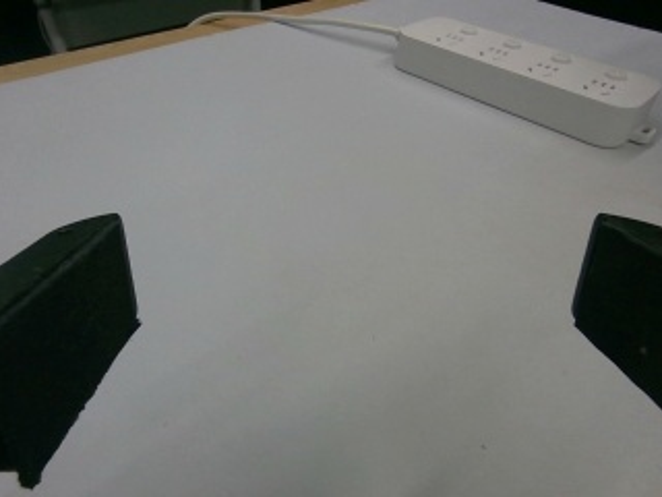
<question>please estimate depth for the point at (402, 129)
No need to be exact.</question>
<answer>~33 centimeters</answer>
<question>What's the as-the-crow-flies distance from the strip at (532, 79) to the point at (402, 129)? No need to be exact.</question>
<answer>~10 centimeters</answer>
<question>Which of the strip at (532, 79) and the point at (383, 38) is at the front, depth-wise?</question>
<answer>the strip at (532, 79)</answer>
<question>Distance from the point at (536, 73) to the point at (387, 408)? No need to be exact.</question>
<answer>~28 centimeters</answer>
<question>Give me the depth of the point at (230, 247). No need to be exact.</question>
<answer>~24 centimeters</answer>
